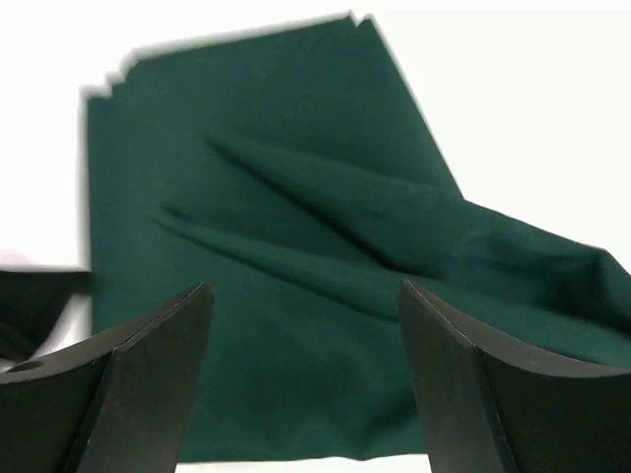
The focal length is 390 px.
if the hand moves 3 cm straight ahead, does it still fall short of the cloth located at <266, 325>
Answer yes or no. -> Yes
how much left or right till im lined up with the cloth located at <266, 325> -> 33 mm left or so.
